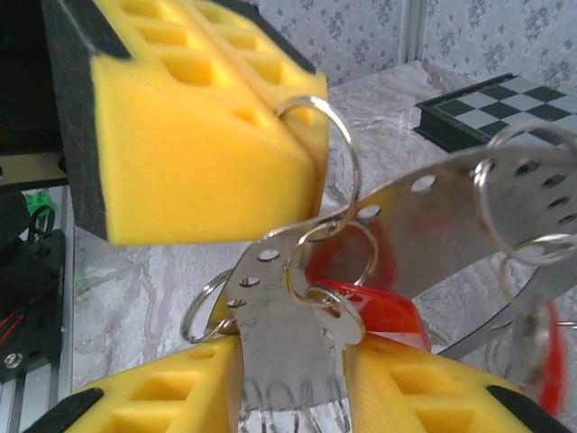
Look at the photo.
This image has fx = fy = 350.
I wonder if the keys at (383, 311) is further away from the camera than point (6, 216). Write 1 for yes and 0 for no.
0
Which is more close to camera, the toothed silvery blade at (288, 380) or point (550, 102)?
toothed silvery blade at (288, 380)
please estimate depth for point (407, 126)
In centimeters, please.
55.3
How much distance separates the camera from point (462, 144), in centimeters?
46.3
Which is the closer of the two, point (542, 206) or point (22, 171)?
point (542, 206)
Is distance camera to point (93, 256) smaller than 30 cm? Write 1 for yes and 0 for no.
0
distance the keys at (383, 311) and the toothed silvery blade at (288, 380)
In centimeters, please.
3.9
